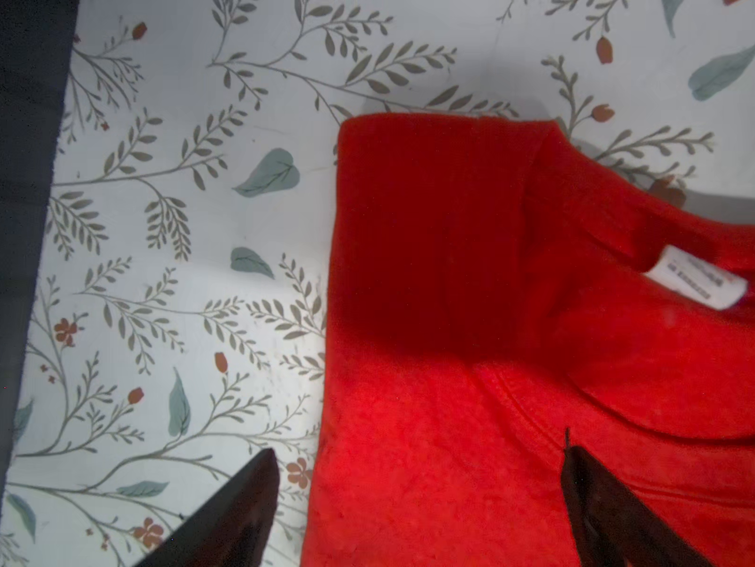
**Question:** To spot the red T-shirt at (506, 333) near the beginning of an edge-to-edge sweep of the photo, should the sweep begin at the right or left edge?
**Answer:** right

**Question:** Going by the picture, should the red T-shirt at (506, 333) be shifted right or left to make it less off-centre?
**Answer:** left

